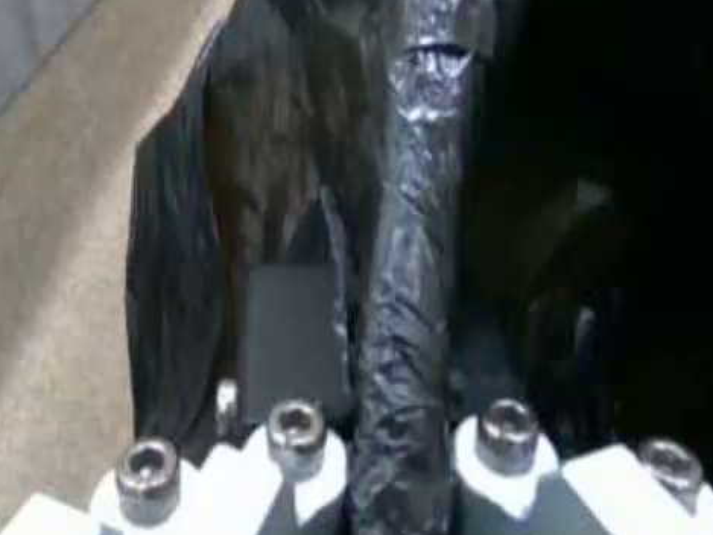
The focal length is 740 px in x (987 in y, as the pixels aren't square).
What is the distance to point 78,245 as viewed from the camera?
523mm

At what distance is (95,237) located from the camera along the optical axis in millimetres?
527

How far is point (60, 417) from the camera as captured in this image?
46.8 cm

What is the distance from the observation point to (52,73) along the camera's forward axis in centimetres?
59.0

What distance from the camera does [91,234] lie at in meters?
0.528
